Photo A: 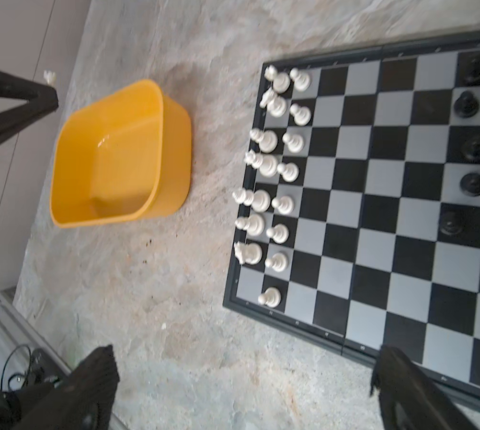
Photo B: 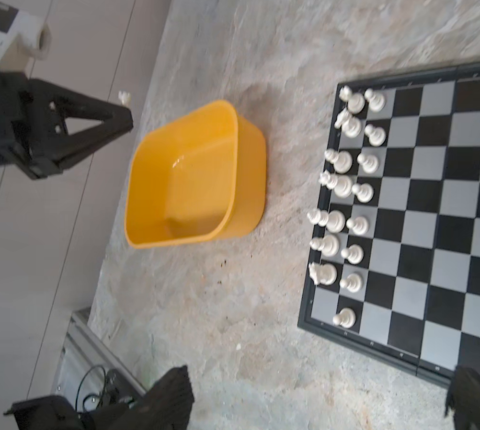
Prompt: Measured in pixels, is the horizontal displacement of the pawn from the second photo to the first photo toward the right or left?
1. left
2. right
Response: 1

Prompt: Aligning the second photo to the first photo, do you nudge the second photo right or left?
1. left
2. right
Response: 1

